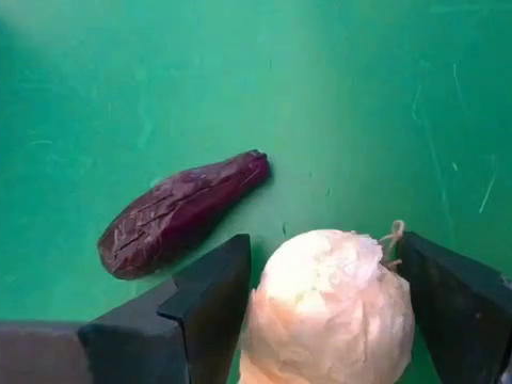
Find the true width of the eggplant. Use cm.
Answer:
2.2 cm
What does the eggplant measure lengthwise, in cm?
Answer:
5.8 cm
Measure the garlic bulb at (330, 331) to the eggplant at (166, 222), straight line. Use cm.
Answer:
5.5 cm
